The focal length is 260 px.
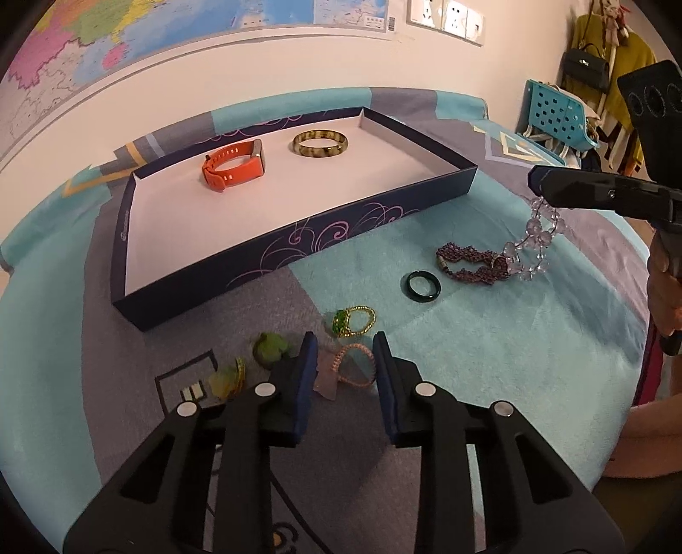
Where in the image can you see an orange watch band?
[232, 166]

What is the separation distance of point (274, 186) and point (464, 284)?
0.17 meters

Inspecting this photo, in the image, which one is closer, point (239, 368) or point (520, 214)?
point (239, 368)

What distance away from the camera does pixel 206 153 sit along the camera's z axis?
231 mm

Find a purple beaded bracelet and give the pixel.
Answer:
[466, 260]

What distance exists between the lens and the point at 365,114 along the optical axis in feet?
0.98

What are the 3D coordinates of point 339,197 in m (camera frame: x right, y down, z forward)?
(-0.004, -0.062, 0.206)

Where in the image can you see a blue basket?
(554, 111)

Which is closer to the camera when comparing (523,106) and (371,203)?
(371,203)

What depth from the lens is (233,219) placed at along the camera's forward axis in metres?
0.18

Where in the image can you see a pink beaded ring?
(353,368)

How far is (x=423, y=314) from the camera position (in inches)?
5.62

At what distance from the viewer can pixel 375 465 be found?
0.09m

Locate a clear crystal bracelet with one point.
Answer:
(534,238)

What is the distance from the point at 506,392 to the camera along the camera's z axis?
0.366 feet

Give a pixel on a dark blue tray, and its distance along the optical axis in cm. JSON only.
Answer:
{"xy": [300, 244], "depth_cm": 15.3}

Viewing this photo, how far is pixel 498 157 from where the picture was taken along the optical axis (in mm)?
302

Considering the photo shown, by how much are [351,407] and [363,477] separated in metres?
0.04

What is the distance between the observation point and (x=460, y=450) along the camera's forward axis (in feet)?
0.16

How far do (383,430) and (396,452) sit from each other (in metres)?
0.01

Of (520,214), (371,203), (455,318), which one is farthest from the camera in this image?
(520,214)

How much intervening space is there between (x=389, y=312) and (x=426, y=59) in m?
0.51

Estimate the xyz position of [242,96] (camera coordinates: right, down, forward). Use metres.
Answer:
(-0.139, -0.244, 0.279)
